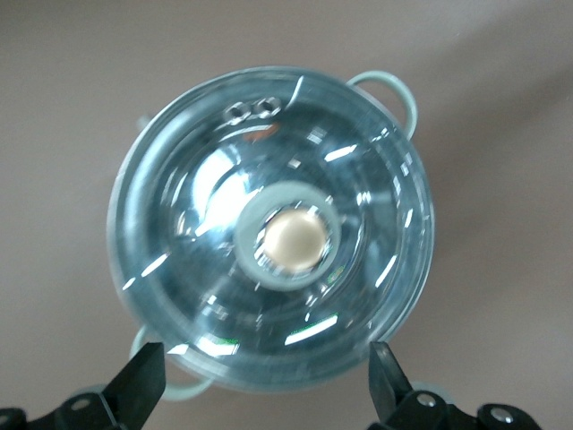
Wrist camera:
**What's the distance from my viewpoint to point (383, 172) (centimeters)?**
29.0

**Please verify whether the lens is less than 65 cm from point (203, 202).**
Yes

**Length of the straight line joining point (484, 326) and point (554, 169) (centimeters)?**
22.6

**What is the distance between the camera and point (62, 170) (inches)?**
14.0

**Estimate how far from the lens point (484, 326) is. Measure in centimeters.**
44.7

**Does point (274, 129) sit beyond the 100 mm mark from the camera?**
Yes

